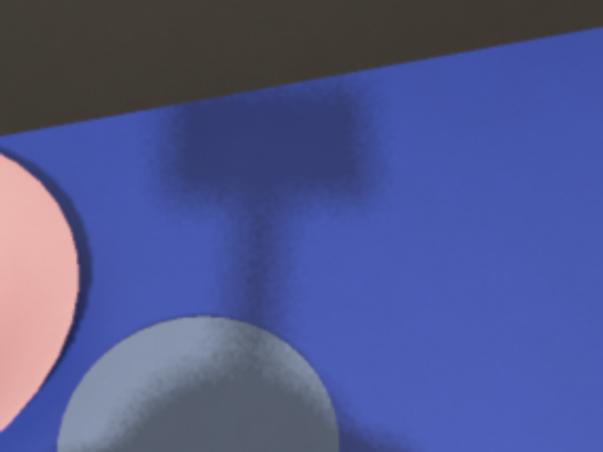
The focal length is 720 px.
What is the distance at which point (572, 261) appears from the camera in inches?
11.33

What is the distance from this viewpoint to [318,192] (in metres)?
0.30

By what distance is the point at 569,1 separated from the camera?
0.90 m

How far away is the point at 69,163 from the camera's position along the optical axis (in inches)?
11.67

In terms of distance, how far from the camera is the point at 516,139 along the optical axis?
0.33m
